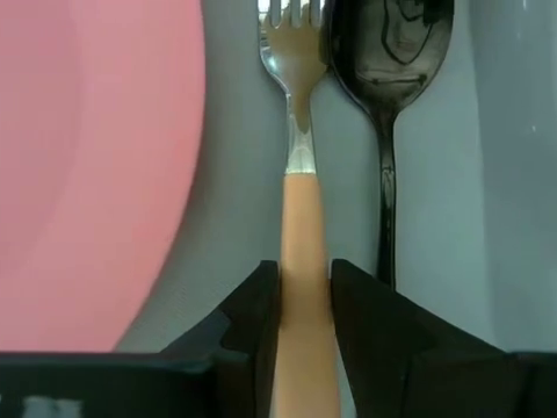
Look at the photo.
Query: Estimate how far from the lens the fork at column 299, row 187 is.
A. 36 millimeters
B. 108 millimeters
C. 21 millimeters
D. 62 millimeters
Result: B. 108 millimeters
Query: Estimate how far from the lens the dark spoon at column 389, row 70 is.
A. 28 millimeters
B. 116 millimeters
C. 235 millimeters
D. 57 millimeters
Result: B. 116 millimeters
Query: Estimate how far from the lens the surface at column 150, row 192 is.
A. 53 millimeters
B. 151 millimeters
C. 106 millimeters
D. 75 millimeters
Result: C. 106 millimeters
